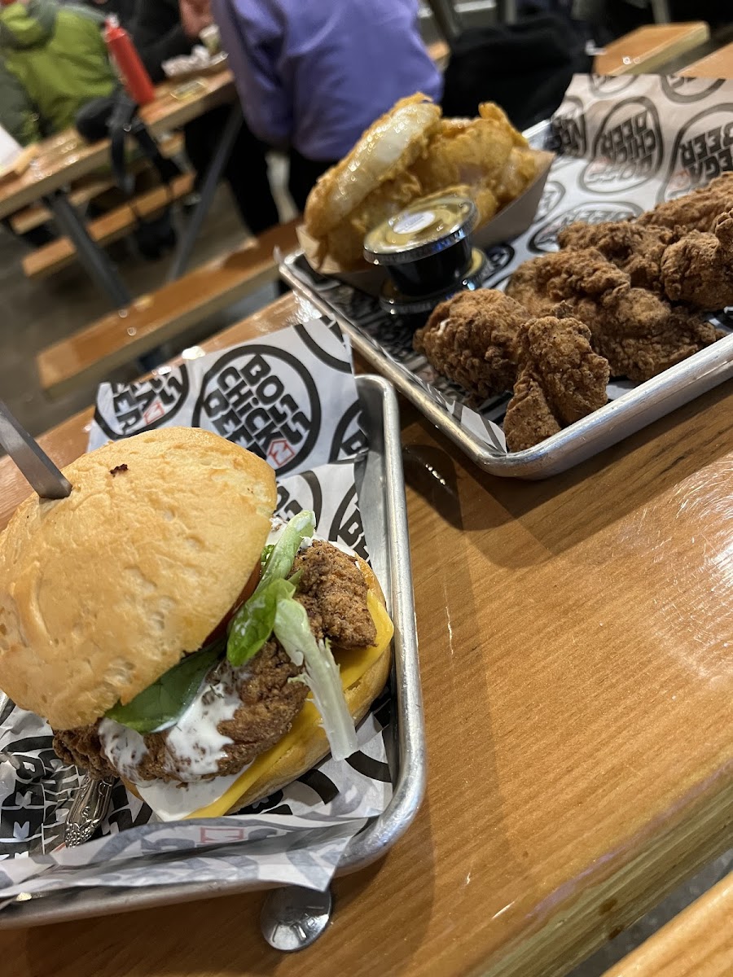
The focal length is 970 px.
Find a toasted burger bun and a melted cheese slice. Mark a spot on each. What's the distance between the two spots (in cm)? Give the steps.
Toasted burger bun: at (314, 733), depth ≈ 33.1 cm
Melted cheese slice: at (308, 711), depth ≈ 33.3 cm
Difference across the image ≈ 0.7 cm
Depth difference = 33.3 - 33.1 = 0.2 cm
Straight-line distance = √(difference across the image² + depth difference²) = √(0.7² + 0.2²) = 0.7 cm
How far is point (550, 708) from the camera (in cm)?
32.7
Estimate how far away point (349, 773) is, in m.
0.329
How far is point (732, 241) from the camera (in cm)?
38.8
